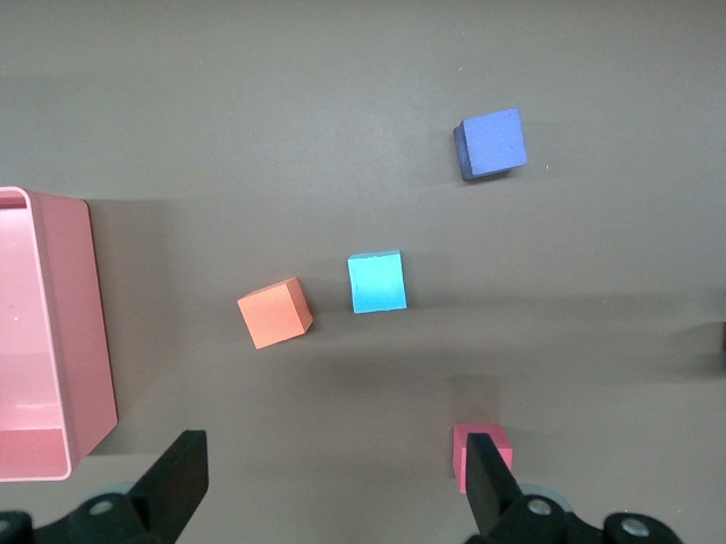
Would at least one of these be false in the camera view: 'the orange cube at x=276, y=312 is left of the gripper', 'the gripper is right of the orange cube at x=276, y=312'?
no
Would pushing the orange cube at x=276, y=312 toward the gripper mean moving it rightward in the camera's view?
yes
